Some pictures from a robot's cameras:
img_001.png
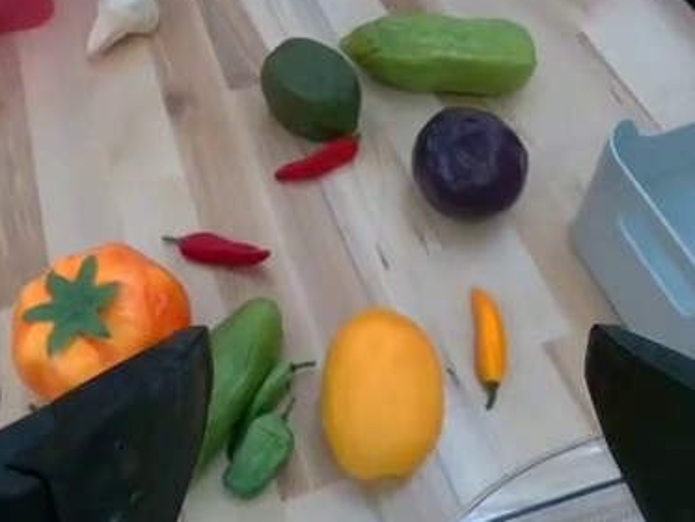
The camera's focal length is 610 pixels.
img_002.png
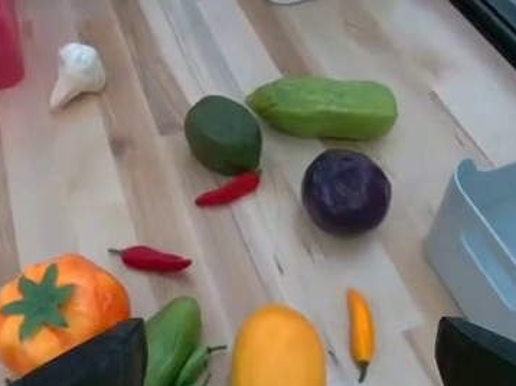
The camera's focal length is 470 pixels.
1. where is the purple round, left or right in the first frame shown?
Right
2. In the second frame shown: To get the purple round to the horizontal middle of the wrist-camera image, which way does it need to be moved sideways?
Left
